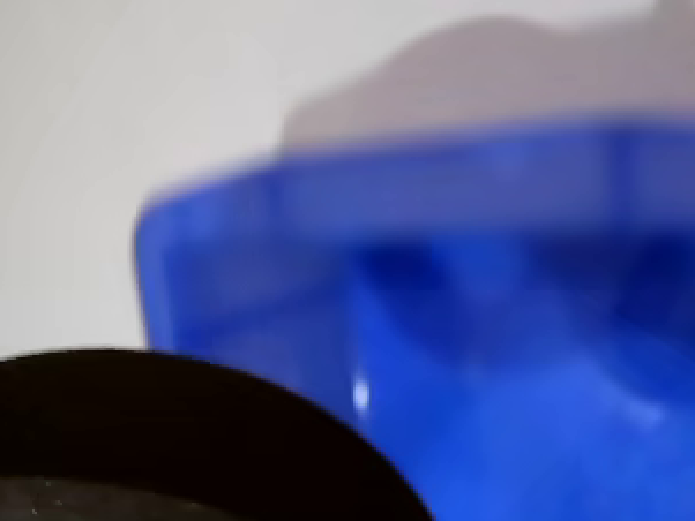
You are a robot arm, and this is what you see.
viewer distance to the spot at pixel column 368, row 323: 0.206 m
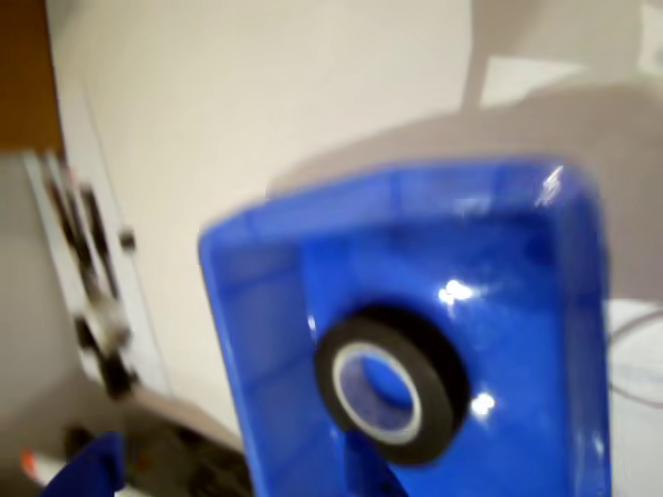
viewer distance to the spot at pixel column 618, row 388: 0.119 m
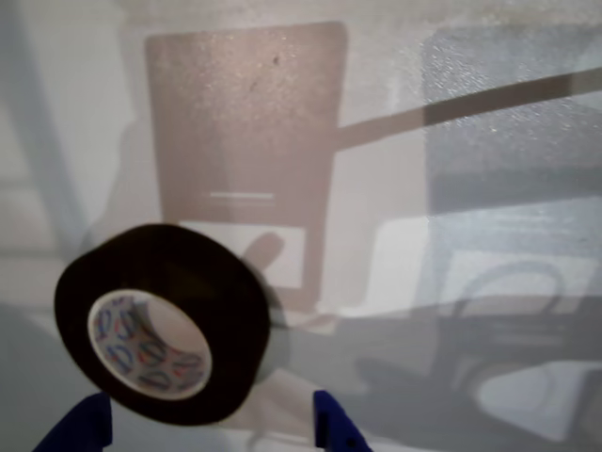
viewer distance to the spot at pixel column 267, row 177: 0.087 m
